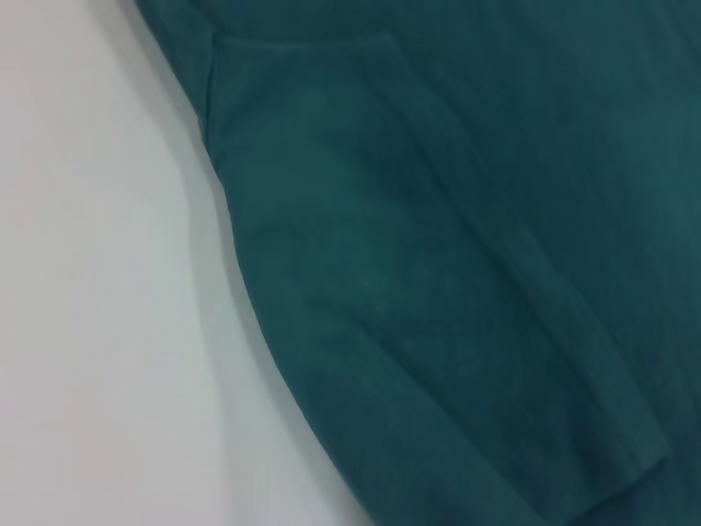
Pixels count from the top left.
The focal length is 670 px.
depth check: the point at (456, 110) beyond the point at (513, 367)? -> yes
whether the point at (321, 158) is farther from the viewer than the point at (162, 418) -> yes
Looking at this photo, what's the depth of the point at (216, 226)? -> 9.1 inches
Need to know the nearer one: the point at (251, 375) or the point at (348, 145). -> the point at (251, 375)
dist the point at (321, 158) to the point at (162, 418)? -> 4.2 inches
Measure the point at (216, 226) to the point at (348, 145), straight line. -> 2.4 inches
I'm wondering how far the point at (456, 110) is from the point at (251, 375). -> 5.4 inches
